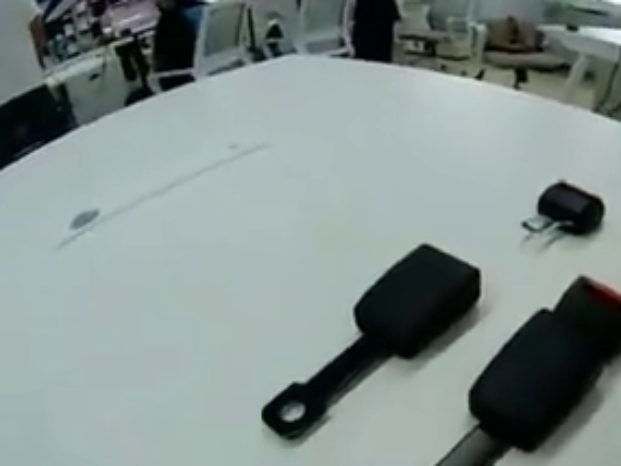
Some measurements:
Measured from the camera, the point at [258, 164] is 50.3 cm away.
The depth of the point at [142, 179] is 52.4 cm.
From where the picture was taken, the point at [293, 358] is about 26.2 cm away.
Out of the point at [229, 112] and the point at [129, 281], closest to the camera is the point at [129, 281].
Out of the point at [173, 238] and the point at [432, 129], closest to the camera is the point at [173, 238].
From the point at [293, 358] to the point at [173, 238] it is 18.5 cm.
